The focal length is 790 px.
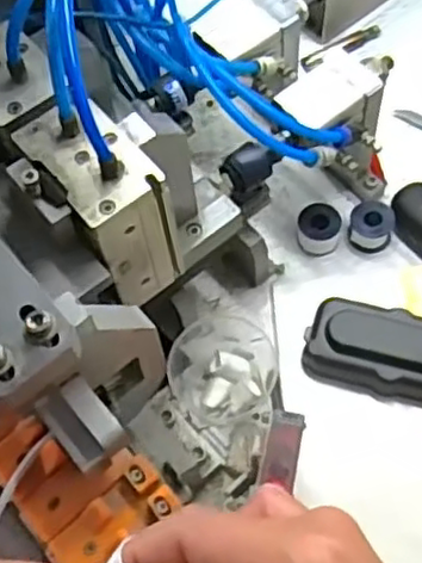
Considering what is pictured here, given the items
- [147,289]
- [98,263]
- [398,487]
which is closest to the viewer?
[98,263]

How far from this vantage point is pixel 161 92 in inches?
19.33

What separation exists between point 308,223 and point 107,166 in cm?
21.4

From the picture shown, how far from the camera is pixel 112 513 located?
13.65 inches

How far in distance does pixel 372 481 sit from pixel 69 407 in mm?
218

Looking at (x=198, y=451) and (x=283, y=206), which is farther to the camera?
(x=283, y=206)

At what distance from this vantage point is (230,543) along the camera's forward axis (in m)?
0.25

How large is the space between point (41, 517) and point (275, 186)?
0.31 m

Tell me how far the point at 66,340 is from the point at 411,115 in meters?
0.38

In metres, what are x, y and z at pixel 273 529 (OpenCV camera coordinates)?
(0.019, 0.076, 0.248)

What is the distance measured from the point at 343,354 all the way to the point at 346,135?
13.5 cm

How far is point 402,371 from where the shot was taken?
0.48 meters

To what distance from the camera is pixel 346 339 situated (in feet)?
1.60

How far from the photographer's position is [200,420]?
0.49 m

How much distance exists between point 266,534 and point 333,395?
25.2 centimetres

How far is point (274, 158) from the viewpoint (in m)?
0.47

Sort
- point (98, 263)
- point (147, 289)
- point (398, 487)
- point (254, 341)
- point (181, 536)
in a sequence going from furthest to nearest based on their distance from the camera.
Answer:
1. point (254, 341)
2. point (398, 487)
3. point (147, 289)
4. point (98, 263)
5. point (181, 536)

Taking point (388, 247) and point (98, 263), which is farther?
point (388, 247)

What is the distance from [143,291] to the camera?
1.389 ft

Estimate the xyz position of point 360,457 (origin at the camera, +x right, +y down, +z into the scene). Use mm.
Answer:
(90, 106, 478)

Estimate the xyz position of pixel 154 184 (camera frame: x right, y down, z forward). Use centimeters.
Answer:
(-2.6, -4.5, 36.1)

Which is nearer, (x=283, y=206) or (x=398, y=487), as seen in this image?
(x=398, y=487)

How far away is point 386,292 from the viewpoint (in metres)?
0.52
